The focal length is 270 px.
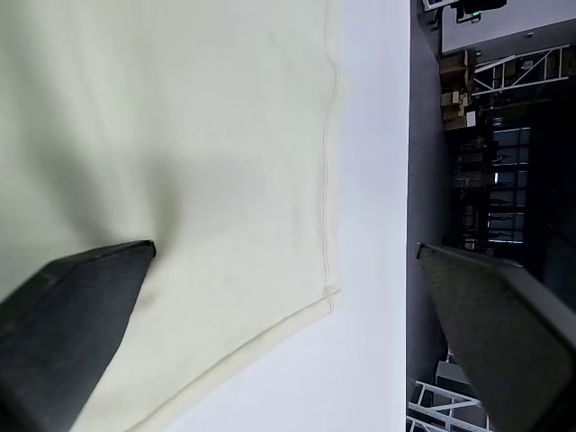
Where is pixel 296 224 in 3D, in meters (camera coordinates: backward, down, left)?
(-0.166, -0.004, -0.006)

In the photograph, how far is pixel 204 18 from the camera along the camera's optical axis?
10.5cm

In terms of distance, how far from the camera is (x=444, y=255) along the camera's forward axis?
0.081 metres

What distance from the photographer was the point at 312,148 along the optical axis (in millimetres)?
176

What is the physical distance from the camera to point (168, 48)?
9.4 cm

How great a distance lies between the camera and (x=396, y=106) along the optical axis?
1.030 feet

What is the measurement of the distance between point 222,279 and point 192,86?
0.077 metres

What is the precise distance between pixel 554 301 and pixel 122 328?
0.101 metres

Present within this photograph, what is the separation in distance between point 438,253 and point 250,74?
0.111 m

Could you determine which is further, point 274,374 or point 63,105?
point 274,374

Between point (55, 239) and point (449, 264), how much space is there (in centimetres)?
10.8

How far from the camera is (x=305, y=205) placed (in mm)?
172

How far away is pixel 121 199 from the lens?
85mm

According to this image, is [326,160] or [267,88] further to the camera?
[326,160]

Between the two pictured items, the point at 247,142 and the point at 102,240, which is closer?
the point at 102,240

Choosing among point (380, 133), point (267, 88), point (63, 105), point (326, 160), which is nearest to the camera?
point (63, 105)

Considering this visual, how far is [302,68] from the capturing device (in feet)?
0.535

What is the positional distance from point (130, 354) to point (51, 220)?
0.047 meters

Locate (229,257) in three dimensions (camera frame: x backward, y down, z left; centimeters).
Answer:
(-12.1, 1.2, 2.6)

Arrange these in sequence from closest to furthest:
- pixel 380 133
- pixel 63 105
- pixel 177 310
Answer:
pixel 63 105
pixel 177 310
pixel 380 133

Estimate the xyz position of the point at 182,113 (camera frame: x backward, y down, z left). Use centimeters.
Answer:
(-9.9, -4.3, 3.8)

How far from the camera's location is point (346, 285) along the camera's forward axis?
0.227 meters

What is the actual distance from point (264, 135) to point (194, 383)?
116mm
